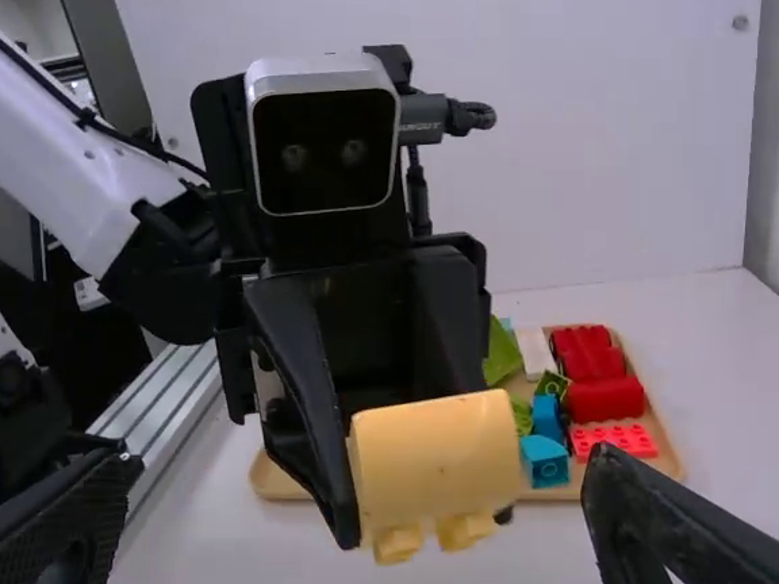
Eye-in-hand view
My fingers vs the yellow block at [440, 461]: how far apart, left to right in mm? A rough figure will do.
17 millimeters to the right
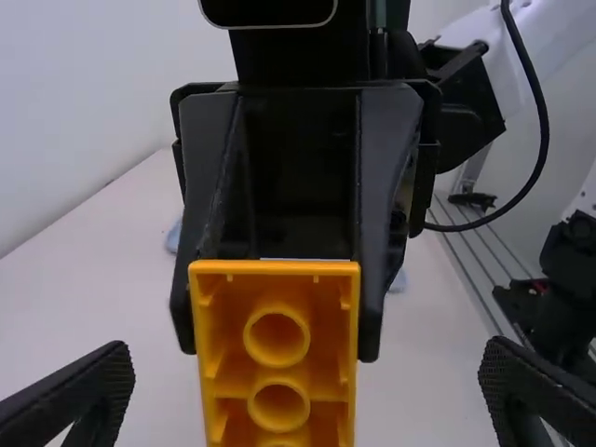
My fingers vs the yellow block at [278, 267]: how far apart, left to right in mm? A rough figure will do.
5 millimeters to the left
